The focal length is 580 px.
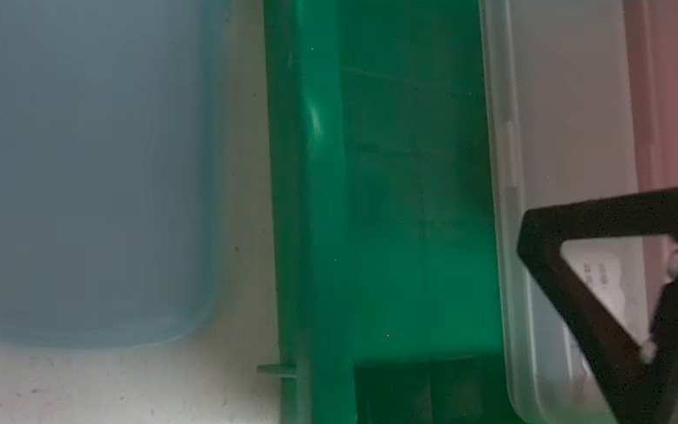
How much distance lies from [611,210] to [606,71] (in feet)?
0.396

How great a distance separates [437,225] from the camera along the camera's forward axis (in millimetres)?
232

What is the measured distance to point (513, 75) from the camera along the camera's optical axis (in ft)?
0.776

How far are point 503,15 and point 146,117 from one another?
14.6 centimetres

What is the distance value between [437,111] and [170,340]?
0.137 meters

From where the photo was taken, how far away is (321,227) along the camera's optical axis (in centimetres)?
14.3

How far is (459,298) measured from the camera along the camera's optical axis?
0.755ft

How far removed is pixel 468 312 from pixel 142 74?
14.2 cm

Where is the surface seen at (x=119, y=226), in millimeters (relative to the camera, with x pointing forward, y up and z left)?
(164, -5, 60)

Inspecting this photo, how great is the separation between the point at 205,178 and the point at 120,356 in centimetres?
5.6

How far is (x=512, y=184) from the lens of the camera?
0.229m

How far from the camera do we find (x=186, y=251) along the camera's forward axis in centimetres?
17.0

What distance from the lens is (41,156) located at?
15.9cm

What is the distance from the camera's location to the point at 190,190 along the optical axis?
0.174 meters

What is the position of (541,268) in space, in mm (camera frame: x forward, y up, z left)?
(182, -18, -65)

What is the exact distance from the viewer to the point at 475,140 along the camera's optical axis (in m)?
0.248

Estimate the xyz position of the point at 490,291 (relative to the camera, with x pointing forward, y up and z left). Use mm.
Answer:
(239, -32, -64)

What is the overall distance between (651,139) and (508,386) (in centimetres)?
13.8
